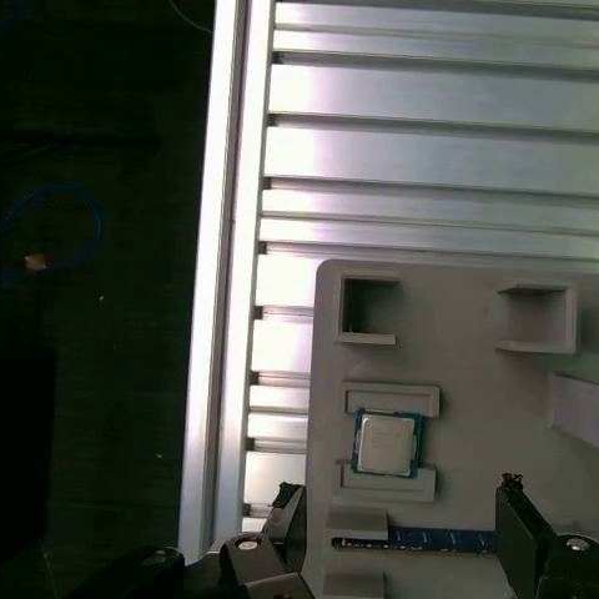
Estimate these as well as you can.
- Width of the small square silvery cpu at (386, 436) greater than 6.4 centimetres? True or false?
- false
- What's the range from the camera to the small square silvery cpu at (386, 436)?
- 0.278 metres
